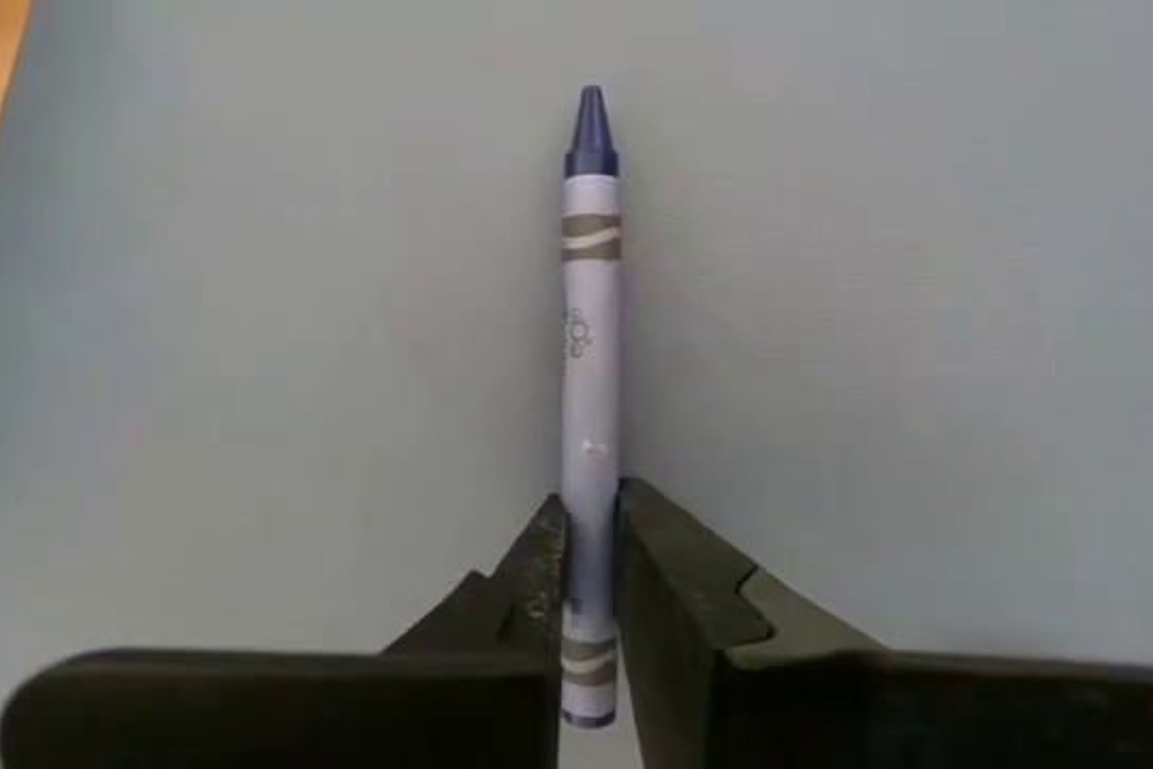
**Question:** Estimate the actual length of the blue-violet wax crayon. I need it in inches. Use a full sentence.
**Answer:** The span of the blue-violet wax crayon along its longest direction is 3.6 inches.

